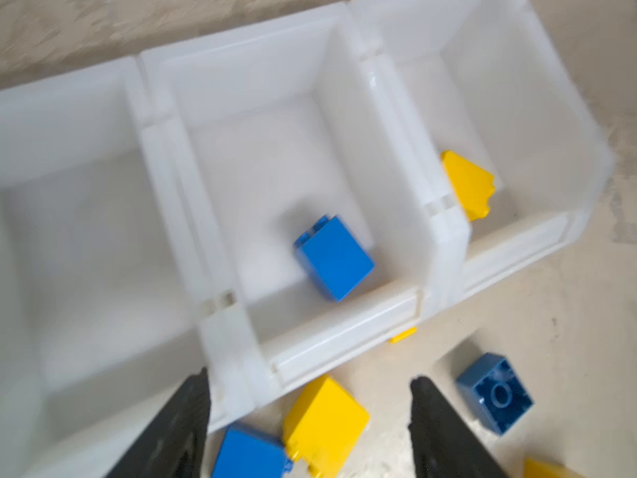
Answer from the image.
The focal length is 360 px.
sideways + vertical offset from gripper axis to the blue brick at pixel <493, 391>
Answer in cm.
The alignment correction needed for the blue brick at pixel <493, 391> in the gripper's own frame is 11.8 centimeters right and 11.9 centimeters down.
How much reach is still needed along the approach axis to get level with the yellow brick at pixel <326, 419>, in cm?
The yellow brick at pixel <326, 419> is 6.3 centimeters ahead.
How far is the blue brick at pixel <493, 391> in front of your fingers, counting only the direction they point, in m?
About 0.088 meters.
